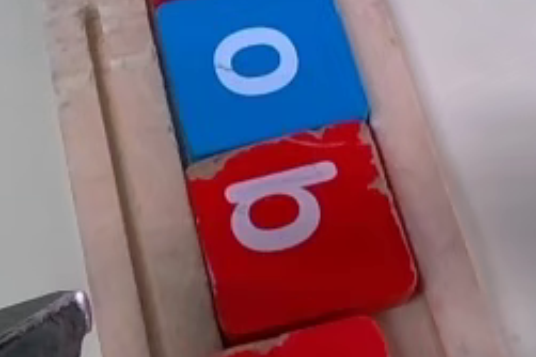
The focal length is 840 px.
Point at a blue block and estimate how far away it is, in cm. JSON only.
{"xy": [261, 65], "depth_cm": 14.3}
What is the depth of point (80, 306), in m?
0.096
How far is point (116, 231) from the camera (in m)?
0.139
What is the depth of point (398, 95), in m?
0.147
